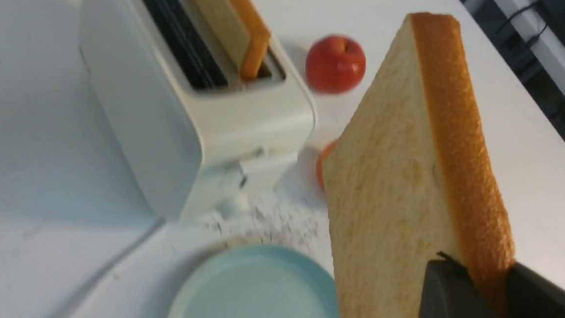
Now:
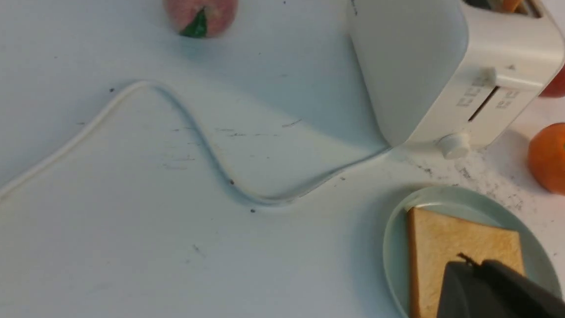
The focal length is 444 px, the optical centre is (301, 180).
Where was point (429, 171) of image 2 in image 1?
[218, 226]
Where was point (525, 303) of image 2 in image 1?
on the gripper
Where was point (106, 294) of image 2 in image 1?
out of view
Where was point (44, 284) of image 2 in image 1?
out of view
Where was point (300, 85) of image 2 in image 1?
[41, 165]
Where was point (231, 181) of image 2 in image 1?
out of view
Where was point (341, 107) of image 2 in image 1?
[102, 180]
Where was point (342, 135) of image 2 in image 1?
[108, 217]
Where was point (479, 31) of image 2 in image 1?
[212, 124]
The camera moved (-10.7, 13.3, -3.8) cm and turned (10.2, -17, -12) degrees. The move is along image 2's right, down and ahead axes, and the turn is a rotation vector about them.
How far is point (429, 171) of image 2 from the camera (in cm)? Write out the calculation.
Match in image 1: (218, 226)
Lens distortion: small
Corrected for the turn = (218, 226) rotated by (-10.2, 17, 12) degrees = (333, 302)
Parallax in y = 302 - 171 = 131 px
Pixels from centre = 302 - 180 = 122 px
Depth = (focal length * move down - pixels from centre * move ahead) / parallax = (444 * 13.3 - 122 * (-3.8)) / 131 = (5905.2 - (-463.6)) / 131 = 6368.8 / 131 = 48.6 cm
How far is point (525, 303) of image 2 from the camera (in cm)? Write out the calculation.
Match in image 1: it moves with the camera, so can't triangulate
Depth ~ 9.4 cm
